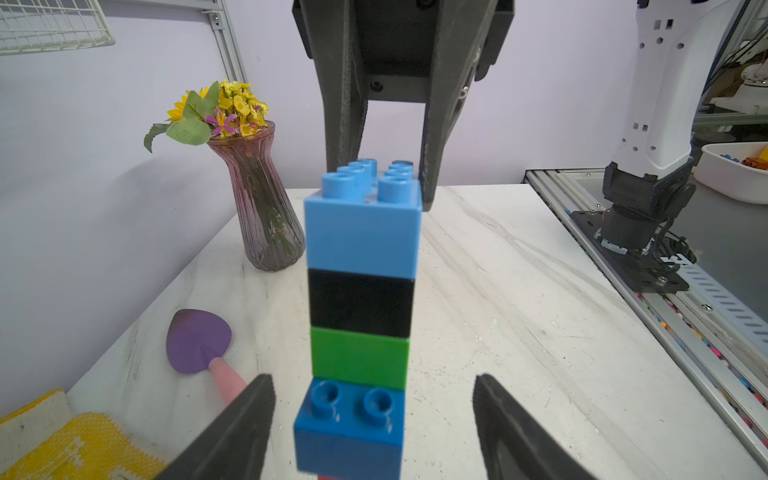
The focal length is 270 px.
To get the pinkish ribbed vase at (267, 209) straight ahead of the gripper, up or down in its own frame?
Down.
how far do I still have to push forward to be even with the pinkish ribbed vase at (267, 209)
Roughly 33.9 cm.
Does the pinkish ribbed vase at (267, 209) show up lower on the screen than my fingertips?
No.
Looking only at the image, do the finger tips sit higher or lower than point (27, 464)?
Higher.
